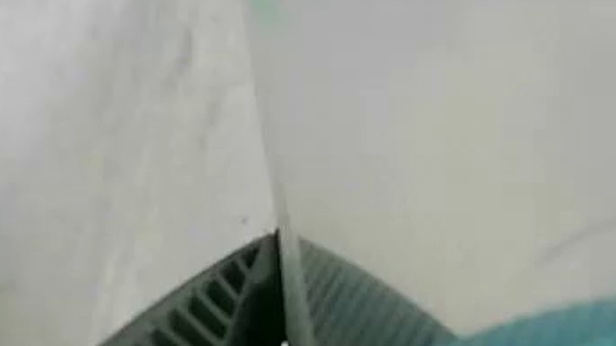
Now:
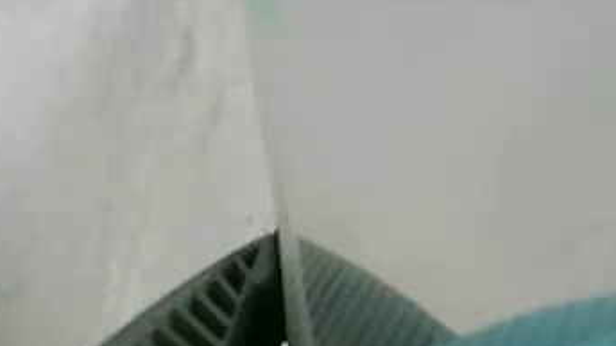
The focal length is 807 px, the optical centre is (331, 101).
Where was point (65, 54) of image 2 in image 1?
[64, 51]
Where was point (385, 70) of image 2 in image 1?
[385, 71]
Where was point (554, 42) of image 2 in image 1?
[553, 45]
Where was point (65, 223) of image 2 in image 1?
[61, 220]
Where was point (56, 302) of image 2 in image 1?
[51, 299]
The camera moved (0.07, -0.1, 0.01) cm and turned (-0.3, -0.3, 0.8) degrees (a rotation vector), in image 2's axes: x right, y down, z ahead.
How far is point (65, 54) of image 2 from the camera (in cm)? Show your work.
Match in image 1: (64, 51)
Lens distortion: small
Corrected for the turn = (64, 51) rotated by (0.3, 0.3, -0.8) degrees = (68, 51)
Disparity in x = 68 − 65 = 3 px, too small to triangulate
Estimated depth ≈ 25.5 cm
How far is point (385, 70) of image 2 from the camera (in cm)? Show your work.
Match in image 1: (385, 71)
Lens distortion: small
Corrected for the turn = (385, 71) rotated by (0.3, 0.3, -0.8) degrees = (389, 66)
Disparity in x = 389 − 385 = 4 px, too small to triangulate
Estimated depth ≈ 19.4 cm
